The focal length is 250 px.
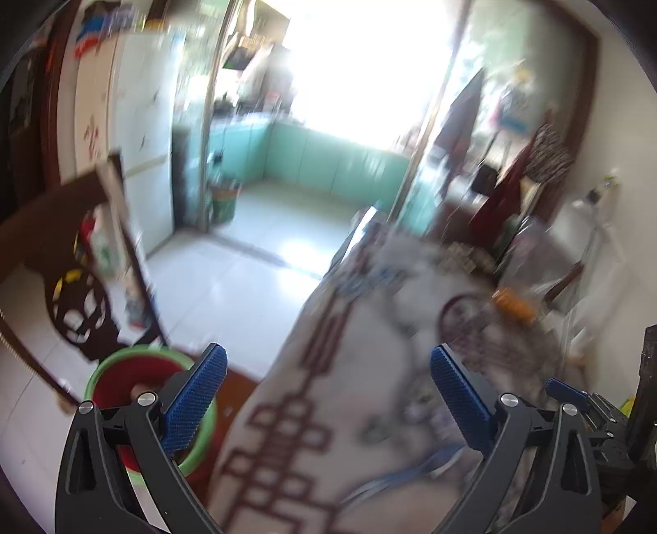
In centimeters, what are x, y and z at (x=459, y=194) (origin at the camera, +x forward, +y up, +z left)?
(112.0, 42.1, -66.6)

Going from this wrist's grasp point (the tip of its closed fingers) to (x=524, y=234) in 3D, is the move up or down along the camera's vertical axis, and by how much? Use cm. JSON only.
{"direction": "up", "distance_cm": 15.3}

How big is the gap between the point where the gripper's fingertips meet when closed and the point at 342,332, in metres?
0.283

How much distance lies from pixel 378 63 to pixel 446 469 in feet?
10.834

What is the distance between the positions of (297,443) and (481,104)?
1353 mm

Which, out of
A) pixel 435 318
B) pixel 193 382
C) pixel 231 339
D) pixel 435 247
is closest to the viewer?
pixel 193 382

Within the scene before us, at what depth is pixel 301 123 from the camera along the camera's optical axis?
237.2 centimetres

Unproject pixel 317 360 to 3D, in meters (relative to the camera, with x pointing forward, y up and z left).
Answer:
(0.354, -0.123, 0.016)

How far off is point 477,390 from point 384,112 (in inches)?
120.51

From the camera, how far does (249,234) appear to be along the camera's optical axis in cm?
186.1

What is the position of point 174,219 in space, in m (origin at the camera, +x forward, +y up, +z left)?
(1.699, 0.447, 1.227)

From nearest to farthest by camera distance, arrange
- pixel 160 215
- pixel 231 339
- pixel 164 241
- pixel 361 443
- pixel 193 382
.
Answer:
pixel 193 382 → pixel 361 443 → pixel 231 339 → pixel 160 215 → pixel 164 241

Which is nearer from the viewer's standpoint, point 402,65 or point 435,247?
point 435,247

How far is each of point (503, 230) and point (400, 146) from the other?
183.0 centimetres

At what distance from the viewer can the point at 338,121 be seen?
2606 millimetres

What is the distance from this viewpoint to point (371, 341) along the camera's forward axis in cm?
40.5

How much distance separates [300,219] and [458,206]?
4.639ft

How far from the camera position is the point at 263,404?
0.945 ft

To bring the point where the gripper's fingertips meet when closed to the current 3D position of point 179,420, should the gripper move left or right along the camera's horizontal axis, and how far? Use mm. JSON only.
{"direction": "left", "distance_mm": 50}

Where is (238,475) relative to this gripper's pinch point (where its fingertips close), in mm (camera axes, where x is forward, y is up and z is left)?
(72, -187, 101)

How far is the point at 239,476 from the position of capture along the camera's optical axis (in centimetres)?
20.2

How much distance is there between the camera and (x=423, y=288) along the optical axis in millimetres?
557

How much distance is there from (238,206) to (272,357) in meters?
1.549

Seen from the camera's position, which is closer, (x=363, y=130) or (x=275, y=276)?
(x=275, y=276)

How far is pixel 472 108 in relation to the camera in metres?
0.805

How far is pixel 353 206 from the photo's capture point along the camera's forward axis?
273.9 centimetres

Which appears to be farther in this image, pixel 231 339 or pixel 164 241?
pixel 164 241
